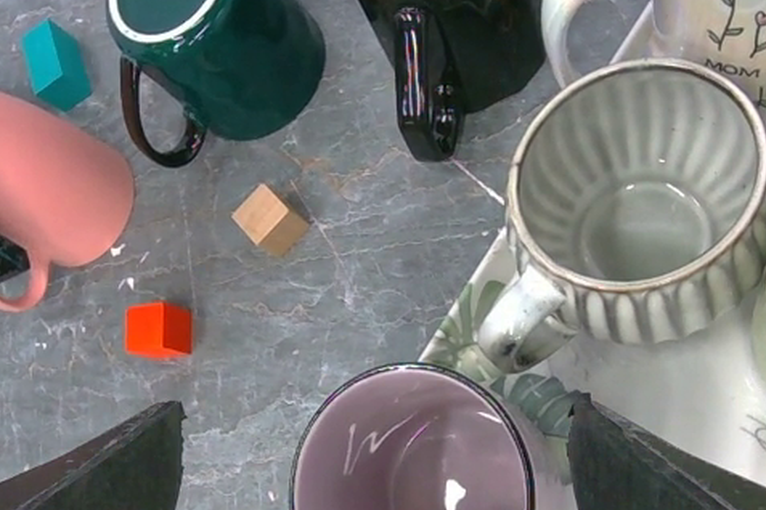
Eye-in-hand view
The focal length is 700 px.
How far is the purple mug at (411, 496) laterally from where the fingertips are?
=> 1.5 centimetres to the right
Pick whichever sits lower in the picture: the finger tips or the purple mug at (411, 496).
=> The purple mug at (411, 496)
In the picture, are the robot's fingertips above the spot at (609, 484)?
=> Yes
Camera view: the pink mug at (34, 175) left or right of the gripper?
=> Left
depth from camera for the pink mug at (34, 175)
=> 34.6 centimetres
